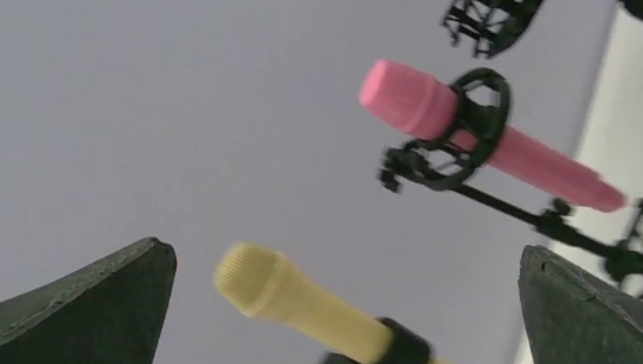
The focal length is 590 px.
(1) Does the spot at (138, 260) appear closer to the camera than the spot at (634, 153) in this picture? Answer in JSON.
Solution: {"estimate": true}
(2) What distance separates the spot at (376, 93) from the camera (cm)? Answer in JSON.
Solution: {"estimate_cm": 40}
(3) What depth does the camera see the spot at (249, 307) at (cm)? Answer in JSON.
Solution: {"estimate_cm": 40}
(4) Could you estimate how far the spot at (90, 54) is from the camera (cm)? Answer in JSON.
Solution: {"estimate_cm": 68}
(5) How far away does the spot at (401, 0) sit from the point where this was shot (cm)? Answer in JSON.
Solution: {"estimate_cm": 79}
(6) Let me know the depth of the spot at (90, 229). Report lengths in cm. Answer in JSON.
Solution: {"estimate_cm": 66}
